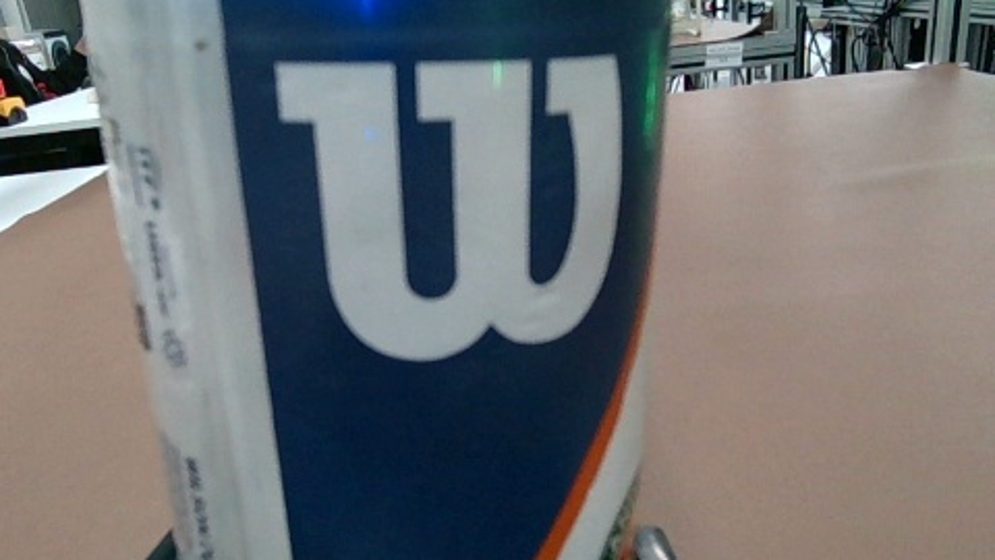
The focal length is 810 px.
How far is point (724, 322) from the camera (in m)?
0.453
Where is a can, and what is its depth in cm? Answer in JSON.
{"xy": [378, 54], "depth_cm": 7.4}
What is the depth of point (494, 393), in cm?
9.0
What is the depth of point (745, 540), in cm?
28.8
